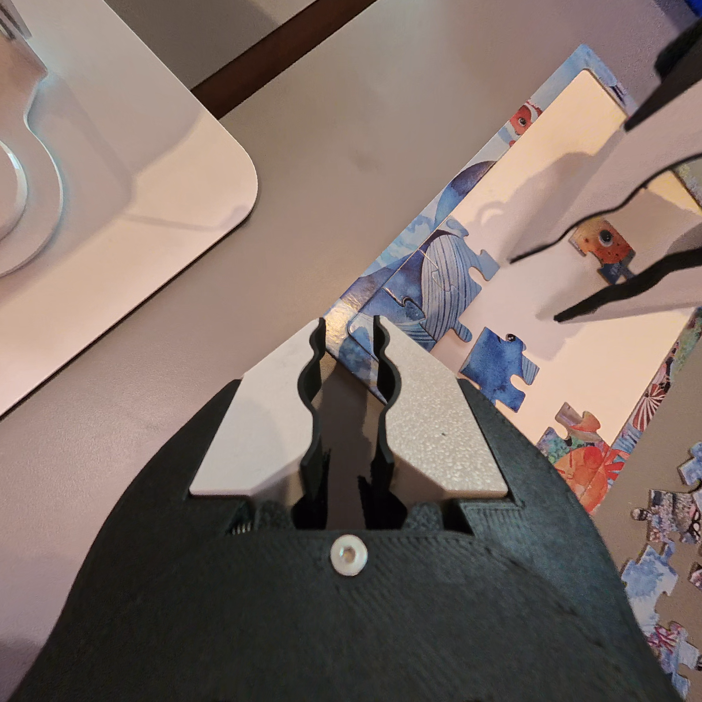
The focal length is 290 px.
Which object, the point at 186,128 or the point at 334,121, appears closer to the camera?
the point at 186,128

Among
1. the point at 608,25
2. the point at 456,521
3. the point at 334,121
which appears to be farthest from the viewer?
the point at 608,25

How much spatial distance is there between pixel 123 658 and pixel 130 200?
17.4cm

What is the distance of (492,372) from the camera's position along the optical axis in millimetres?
185

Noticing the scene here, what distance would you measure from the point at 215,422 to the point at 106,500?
10.9cm

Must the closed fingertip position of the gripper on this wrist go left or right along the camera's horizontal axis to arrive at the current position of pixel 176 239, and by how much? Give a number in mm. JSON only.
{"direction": "left", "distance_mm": 88}

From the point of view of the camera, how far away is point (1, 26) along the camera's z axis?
120 millimetres

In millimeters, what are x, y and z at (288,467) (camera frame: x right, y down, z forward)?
(-14, 27, 67)

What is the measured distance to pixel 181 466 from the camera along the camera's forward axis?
0.221 feet

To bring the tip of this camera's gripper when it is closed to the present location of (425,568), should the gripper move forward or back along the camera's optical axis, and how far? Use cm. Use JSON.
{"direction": "back", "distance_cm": 10.4}

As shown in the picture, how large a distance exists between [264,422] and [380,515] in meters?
0.118

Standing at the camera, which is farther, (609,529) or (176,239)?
(609,529)

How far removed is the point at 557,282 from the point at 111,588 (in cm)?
25.1

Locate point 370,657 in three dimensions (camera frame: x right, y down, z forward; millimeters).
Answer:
(3, 41, 39)

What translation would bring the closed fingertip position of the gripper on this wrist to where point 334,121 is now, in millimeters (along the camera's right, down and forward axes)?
(-10, -120, 23)

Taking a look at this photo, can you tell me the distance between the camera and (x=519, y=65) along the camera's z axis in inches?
8.12

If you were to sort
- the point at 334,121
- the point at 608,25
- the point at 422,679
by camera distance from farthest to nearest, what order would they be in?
the point at 608,25 > the point at 334,121 > the point at 422,679

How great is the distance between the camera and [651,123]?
0.338 ft

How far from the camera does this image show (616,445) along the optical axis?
20.1cm

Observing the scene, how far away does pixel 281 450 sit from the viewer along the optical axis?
71mm

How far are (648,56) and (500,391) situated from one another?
0.981 ft

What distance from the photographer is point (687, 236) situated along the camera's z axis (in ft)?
0.469

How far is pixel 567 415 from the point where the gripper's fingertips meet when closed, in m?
0.160

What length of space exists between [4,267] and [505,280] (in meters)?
0.259

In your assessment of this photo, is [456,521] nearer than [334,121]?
Yes

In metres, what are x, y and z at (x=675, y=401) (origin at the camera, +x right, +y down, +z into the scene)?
(0.237, 0.037, 0.215)

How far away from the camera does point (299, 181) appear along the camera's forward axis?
0.549 ft
